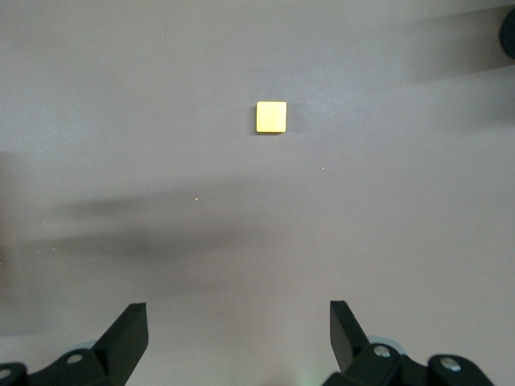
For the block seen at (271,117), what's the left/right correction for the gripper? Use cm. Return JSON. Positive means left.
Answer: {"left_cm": -3.5}
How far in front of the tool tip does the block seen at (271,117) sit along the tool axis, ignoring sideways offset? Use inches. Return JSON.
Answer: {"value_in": 15.0}
